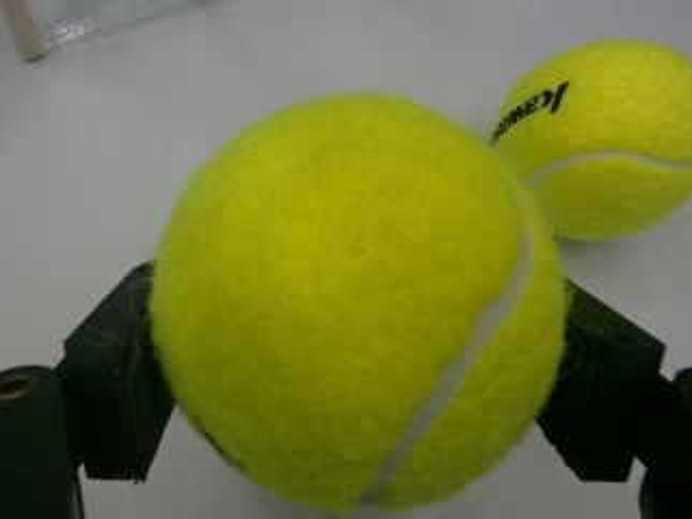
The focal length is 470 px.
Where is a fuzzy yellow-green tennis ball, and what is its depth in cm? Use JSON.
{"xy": [360, 297], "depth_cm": 5.3}
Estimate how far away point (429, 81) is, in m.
0.216
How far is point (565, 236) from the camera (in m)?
0.164
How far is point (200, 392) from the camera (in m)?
0.060
